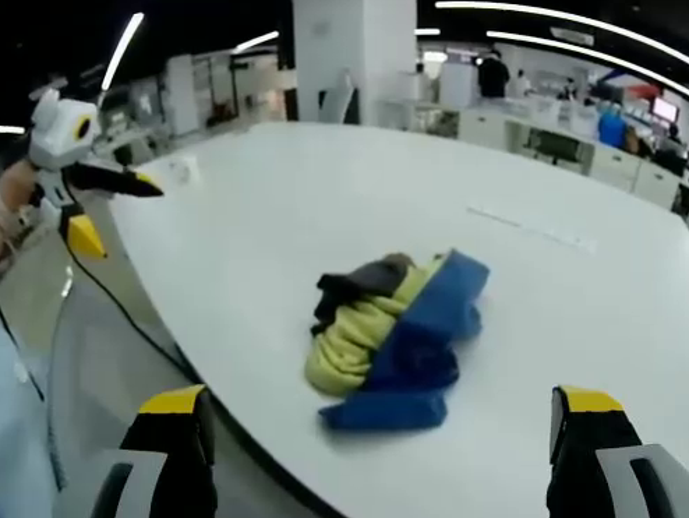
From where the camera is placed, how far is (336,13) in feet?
7.557

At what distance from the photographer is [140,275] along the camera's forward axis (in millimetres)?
482

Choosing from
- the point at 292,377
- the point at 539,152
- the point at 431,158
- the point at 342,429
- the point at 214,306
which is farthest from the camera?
the point at 539,152

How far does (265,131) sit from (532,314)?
1613 millimetres

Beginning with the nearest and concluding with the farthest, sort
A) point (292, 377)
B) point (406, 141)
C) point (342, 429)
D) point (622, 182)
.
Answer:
point (342, 429)
point (292, 377)
point (406, 141)
point (622, 182)

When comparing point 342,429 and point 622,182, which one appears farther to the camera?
point 622,182

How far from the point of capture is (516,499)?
6.26 inches

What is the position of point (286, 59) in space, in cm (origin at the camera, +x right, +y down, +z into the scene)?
(-78.7, -244.5, 302.0)

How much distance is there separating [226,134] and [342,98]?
76.2 centimetres

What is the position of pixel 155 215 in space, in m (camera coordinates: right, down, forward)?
(-0.540, -0.121, 0.714)

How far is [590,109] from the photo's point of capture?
1.463 m

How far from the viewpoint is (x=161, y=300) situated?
0.420m

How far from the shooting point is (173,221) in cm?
66.1

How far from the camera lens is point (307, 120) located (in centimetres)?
334.2

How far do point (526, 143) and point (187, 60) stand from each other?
7359mm

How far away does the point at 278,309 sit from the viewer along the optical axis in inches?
15.40

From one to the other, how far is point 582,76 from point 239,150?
323.90 inches

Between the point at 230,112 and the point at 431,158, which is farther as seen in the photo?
the point at 230,112

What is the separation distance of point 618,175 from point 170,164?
287.3 cm

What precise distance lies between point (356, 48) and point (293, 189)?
100.33 inches

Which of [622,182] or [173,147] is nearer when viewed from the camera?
[622,182]

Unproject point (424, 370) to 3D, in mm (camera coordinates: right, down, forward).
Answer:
(76, 109, 267)

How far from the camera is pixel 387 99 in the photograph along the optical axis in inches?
105.70
